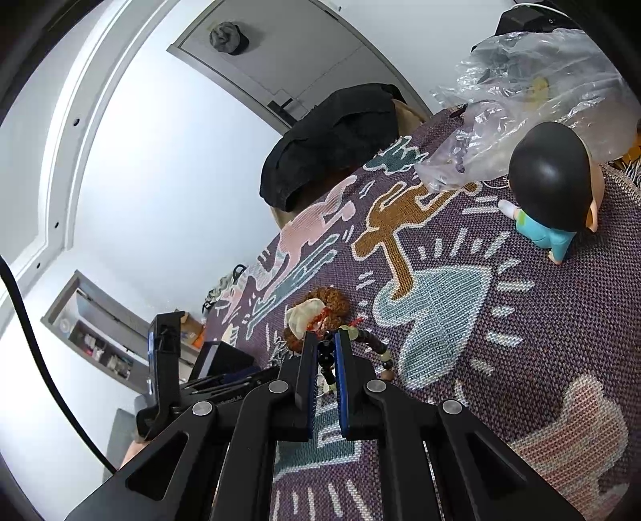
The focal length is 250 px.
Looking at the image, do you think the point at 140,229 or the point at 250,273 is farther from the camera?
the point at 140,229

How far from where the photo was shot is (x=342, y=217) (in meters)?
0.406

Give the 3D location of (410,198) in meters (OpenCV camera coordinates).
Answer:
(0.107, -0.096, 0.284)

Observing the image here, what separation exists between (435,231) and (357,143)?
1.427 ft

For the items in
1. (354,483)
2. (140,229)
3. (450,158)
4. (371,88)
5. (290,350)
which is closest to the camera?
(354,483)

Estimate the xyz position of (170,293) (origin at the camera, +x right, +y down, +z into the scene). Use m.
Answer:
(-1.594, 0.186, 2.203)

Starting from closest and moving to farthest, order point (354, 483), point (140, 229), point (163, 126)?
1. point (354, 483)
2. point (163, 126)
3. point (140, 229)

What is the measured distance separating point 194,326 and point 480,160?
2.821 m

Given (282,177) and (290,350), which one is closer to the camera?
(290,350)

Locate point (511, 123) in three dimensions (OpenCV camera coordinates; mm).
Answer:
(139, -114, 117)

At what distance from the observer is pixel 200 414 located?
0.061 metres

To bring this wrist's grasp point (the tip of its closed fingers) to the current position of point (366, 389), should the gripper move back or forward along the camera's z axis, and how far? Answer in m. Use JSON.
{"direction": "back", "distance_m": 0.052}

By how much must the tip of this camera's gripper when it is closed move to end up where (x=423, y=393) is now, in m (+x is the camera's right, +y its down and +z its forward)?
(0.066, 0.043, 0.016)

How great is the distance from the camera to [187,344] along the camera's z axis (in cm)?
249.2

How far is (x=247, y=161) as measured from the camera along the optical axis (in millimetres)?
1516

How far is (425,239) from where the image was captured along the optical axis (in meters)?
0.230

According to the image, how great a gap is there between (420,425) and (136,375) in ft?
14.034

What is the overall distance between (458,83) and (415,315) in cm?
27.3

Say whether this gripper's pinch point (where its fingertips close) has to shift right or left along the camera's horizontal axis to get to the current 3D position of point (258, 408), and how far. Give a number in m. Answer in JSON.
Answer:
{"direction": "left", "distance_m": 0.022}

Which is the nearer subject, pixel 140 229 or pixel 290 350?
pixel 290 350

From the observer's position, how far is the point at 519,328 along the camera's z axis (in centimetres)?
11.8

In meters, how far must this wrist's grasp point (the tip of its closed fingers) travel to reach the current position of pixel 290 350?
0.163

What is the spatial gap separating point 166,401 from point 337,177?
630 mm

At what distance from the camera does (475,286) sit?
0.161m

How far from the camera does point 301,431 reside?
65mm

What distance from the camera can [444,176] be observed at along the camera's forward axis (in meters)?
0.200

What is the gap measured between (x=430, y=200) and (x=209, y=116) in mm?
1675
